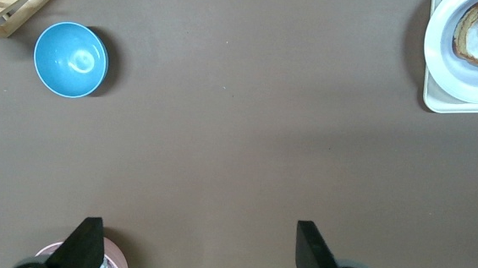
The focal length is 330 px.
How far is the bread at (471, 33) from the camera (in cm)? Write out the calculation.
True span ≈ 9.7 cm
Edge pixels: (471, 7), (471, 63)
Apparent span = 63 - 7 = 56 px
Distance from the camera = focal length × true span / apparent span = 330 × 9.7 / 56 = 57.2 cm
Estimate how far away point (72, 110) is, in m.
0.66
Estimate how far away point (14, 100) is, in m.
0.66
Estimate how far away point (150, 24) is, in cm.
62.0
